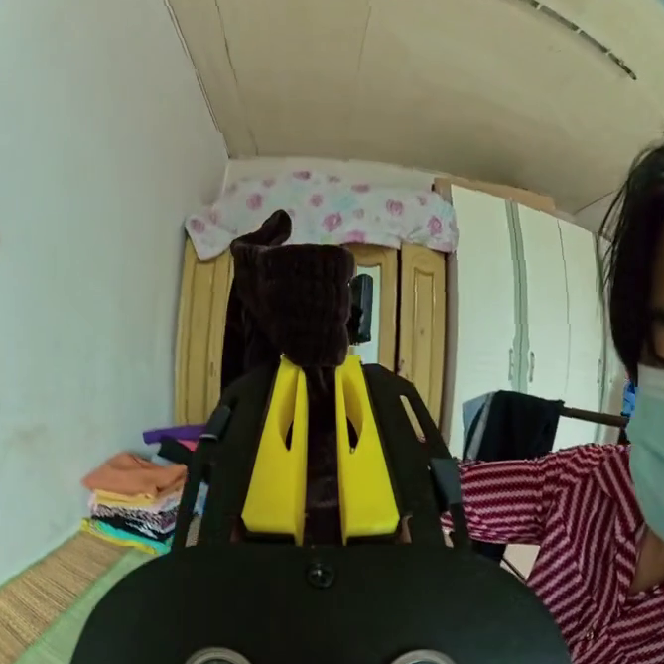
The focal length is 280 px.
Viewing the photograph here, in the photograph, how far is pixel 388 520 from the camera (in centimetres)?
5.8

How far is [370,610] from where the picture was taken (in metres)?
0.035

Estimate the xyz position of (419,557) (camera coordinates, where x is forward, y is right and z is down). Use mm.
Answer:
(44, 19, 46)

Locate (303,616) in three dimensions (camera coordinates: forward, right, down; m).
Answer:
(0.034, -0.005, 0.051)

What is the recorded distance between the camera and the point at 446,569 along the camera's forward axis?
4.1 centimetres

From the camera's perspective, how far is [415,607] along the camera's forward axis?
0.114ft

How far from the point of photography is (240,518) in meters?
0.057

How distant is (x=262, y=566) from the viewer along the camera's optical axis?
4.2cm

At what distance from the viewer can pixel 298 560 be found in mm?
44

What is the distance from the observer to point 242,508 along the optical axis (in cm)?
5.9

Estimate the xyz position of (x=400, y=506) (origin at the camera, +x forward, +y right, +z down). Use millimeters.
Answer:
(61, 18, 44)

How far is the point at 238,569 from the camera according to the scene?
0.041m
